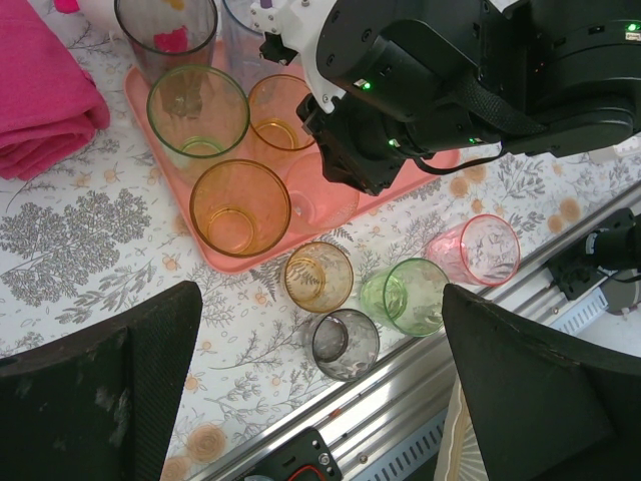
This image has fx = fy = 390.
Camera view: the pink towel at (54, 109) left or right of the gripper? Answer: left
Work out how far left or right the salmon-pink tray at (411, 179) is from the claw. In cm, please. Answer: 12.3 right
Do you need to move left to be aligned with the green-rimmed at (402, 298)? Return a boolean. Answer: False
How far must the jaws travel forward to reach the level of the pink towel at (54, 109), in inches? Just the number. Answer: 9.5
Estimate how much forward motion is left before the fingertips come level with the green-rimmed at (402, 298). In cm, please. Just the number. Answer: 18.6
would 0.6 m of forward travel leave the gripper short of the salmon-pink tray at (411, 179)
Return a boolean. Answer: False
